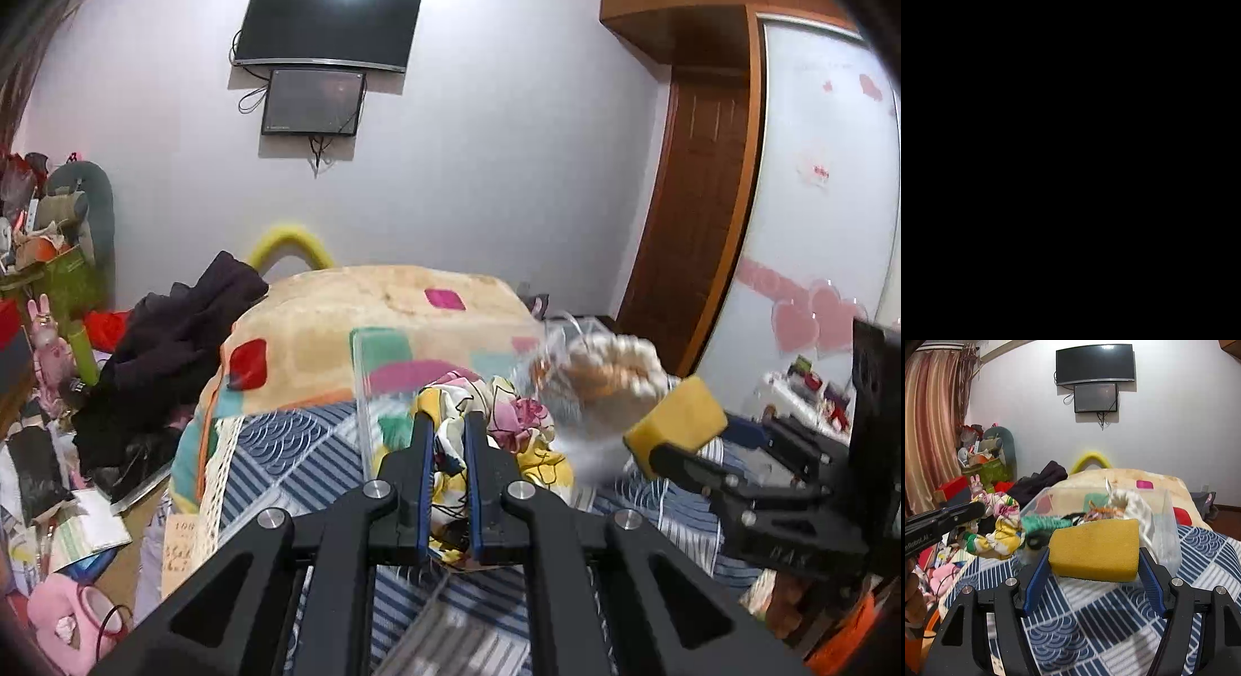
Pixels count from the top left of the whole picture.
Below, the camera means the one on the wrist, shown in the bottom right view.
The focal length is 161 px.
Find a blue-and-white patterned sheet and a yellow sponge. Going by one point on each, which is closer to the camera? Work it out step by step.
Blue-and-white patterned sheet: at (1113, 619), depth ≈ 17.0 cm
Yellow sponge: at (1095, 549), depth ≈ 10.7 cm
Compare the depths: 10.7 < 17.0
Closer to the camera: yellow sponge
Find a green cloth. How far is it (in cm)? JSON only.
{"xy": [1045, 522], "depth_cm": 23.0}
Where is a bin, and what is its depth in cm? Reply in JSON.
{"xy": [1035, 500], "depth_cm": 30.6}
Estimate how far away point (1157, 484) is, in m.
0.759
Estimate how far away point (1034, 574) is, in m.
0.082
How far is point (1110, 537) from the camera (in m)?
0.109
